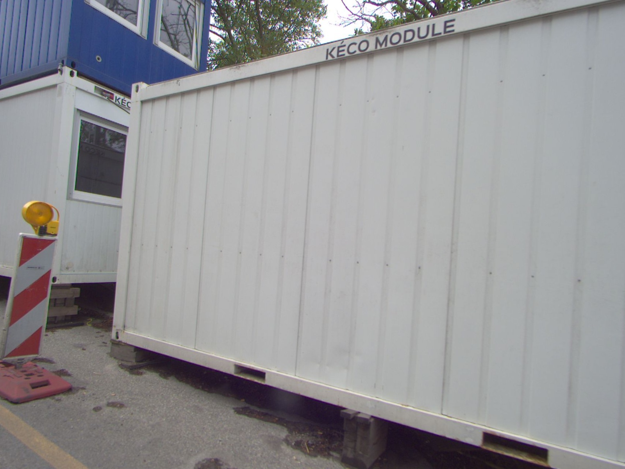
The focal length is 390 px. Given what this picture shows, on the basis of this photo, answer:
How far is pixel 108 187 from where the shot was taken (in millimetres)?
7797

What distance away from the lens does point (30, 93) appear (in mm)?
5665

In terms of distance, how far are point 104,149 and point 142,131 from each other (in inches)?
200

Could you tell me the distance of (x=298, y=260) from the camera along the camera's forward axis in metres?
3.18

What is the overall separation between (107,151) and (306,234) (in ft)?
23.2

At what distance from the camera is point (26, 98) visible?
5.70m

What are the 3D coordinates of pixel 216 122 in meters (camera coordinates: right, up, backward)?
(-0.94, 1.03, -3.75)

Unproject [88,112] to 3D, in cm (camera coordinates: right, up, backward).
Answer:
(-318, 165, -552)

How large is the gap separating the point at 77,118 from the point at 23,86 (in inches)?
44.5

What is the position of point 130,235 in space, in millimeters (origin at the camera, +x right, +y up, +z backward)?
(-2040, -8, -4306)

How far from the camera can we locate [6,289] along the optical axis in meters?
7.07

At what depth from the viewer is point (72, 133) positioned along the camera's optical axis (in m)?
5.35

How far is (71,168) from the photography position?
533cm

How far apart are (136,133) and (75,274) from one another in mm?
2366

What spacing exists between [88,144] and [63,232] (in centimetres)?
446

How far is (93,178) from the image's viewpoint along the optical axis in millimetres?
7523

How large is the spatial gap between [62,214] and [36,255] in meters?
2.17

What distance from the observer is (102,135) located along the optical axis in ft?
26.8
